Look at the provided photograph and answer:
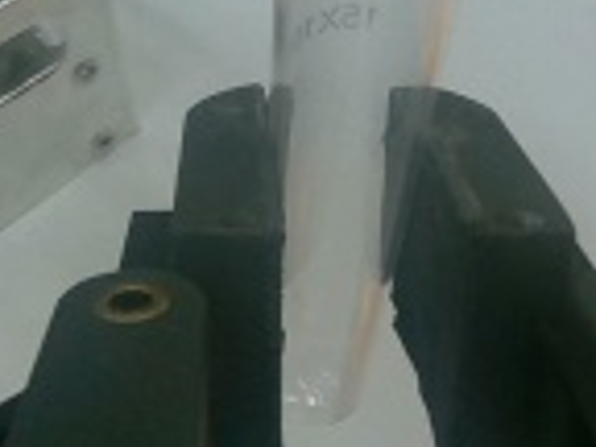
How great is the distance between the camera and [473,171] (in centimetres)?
8.5

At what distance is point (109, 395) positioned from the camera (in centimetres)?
6.3

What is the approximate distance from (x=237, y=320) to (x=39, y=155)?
0.21 metres

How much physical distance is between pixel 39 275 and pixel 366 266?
0.20m

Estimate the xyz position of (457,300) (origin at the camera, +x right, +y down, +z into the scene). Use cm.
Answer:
(1.4, 0.7, 8.0)

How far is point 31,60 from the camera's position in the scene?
0.840ft

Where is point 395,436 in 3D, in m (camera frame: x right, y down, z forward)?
(0.024, 0.054, 0.233)

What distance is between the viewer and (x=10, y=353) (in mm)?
252

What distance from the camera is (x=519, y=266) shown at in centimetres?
7.8

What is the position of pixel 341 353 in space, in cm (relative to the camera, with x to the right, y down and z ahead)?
(0.5, 1.4, 10.1)

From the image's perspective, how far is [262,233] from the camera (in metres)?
0.08

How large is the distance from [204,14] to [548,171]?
0.466ft

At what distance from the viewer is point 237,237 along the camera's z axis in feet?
0.25

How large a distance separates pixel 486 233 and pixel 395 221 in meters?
0.01

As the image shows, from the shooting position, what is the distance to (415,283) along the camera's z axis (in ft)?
0.30

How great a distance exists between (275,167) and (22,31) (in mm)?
179

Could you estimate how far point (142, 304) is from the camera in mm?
75

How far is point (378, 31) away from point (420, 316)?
0.03m
